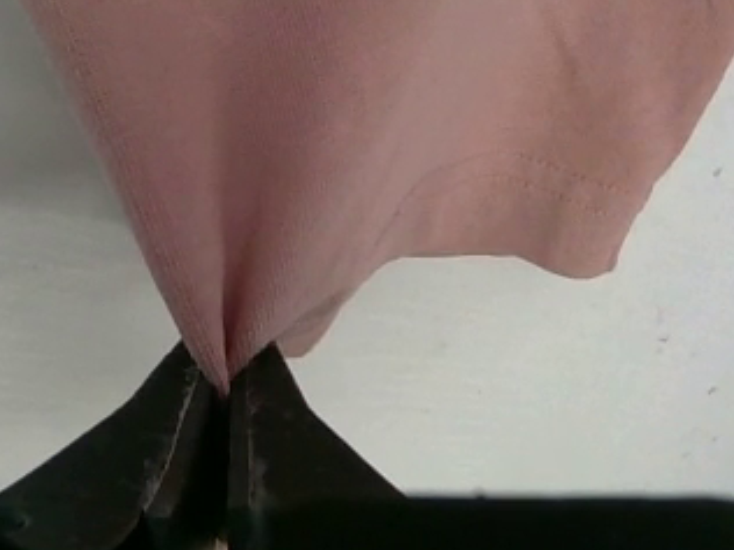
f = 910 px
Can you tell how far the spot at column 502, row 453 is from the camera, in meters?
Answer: 0.274 meters
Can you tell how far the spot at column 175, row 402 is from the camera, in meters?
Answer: 0.106 meters
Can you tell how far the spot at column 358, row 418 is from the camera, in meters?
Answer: 0.242 meters
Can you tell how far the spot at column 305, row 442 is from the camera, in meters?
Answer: 0.096 meters
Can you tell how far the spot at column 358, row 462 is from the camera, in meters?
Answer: 0.091 meters
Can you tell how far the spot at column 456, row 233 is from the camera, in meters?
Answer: 0.215 meters
